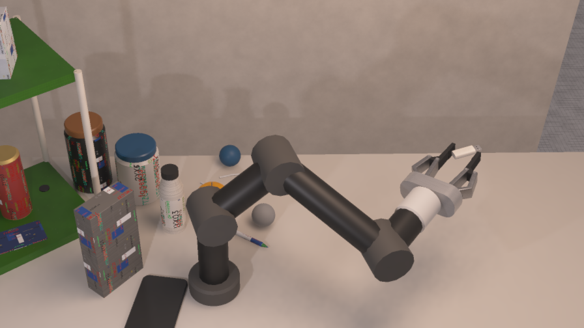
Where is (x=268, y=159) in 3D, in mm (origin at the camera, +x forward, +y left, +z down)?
(1164, 35, -7)

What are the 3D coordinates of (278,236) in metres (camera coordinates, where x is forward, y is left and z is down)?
(1.415, 0.024, 0.130)

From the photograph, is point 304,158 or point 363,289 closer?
point 363,289

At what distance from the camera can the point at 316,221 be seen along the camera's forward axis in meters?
1.448

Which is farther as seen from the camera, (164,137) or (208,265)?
(164,137)

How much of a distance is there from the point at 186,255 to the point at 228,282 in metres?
0.126

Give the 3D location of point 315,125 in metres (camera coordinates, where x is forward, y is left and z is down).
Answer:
(1.986, -0.058, -0.098)

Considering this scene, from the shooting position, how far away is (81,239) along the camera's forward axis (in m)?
1.231

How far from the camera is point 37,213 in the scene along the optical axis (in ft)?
4.657

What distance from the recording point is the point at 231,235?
1.202 m

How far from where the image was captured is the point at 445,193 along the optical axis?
3.976 ft

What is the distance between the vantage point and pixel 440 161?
4.240ft

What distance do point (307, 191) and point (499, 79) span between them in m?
0.939

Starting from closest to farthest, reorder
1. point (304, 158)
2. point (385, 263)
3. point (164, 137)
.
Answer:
point (385, 263) → point (304, 158) → point (164, 137)

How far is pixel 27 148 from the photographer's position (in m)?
1.984

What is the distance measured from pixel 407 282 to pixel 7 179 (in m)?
0.701

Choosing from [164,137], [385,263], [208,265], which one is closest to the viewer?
[385,263]

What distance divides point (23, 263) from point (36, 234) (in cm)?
5.8

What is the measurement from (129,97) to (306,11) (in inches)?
18.84

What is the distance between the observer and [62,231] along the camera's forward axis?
54.53 inches

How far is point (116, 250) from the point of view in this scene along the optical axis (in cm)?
126.3

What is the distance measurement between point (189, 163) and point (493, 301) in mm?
639

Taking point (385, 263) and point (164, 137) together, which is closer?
point (385, 263)
